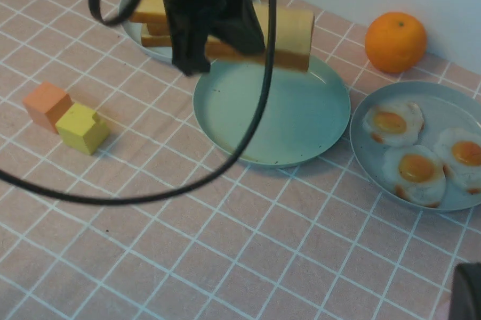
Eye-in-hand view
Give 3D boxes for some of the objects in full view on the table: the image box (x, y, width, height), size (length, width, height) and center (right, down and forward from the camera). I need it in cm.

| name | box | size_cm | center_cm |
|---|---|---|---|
| yellow block | [55, 103, 55, 52] | [3.7, 3.7, 3.6] | [-16.8, -3.0, 55.6] |
| orange block | [23, 81, 50, 53] | [3.9, 3.6, 4.1] | [-20.6, -5.3, 57.0] |

